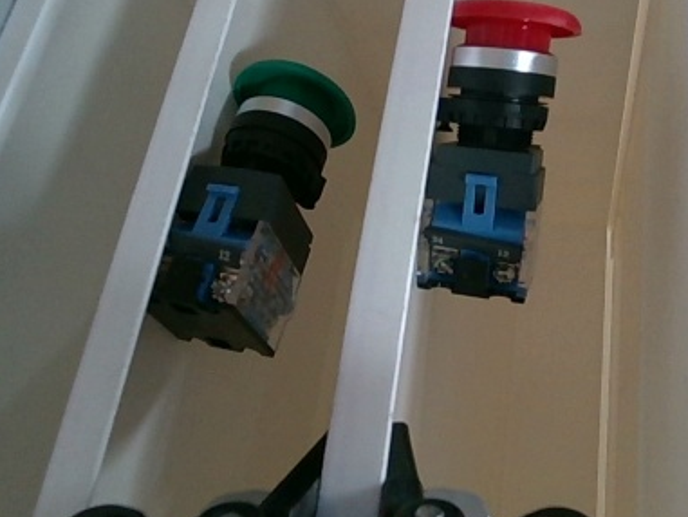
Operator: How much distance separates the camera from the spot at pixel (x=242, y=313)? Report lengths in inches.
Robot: approx. 6.9 in
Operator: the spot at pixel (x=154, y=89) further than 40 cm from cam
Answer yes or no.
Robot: no
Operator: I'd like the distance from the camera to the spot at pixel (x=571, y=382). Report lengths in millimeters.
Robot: approx. 429 mm
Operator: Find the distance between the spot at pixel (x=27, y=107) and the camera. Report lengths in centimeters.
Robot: approx. 21.7 cm
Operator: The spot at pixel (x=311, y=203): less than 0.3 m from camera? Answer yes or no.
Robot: yes
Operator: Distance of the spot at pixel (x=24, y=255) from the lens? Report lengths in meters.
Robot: approx. 0.222 m
